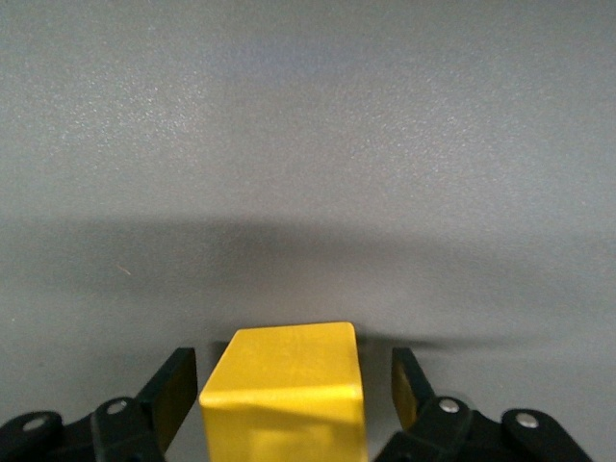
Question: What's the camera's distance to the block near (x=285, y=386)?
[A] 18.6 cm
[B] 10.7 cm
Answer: B

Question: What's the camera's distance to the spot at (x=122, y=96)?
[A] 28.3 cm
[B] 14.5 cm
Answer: B

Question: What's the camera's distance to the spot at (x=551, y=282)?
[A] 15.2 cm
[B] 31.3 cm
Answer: A

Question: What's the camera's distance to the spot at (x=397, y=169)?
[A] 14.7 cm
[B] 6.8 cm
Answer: A

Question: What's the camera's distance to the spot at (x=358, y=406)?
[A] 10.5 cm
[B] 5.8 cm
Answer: A

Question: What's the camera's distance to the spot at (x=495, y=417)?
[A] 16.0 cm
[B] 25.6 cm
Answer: A

